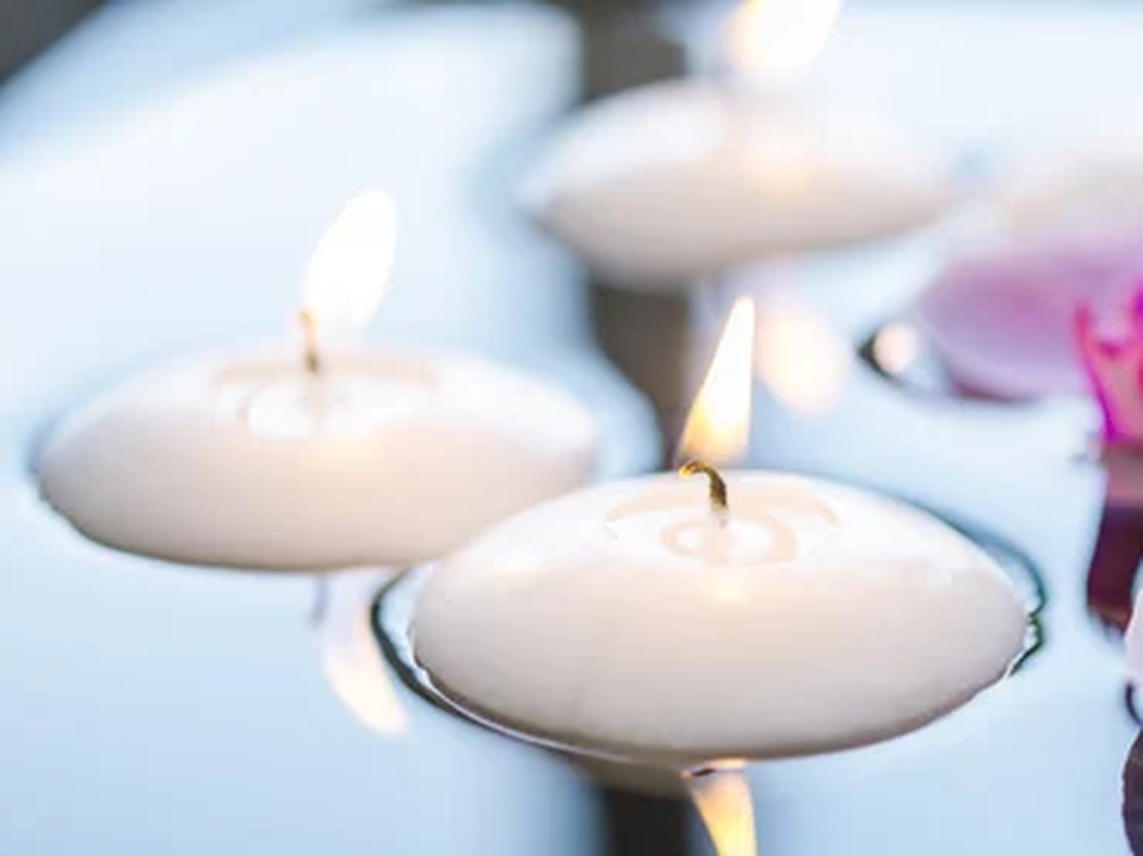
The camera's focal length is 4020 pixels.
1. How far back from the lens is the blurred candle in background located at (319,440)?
The depth is 0.328 m.
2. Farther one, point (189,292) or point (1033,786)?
Point (189,292) is further away.
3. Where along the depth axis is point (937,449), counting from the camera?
Its depth is about 0.347 m.
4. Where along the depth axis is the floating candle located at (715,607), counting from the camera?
Looks like 0.299 m.
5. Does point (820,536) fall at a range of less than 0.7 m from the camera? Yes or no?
Yes.
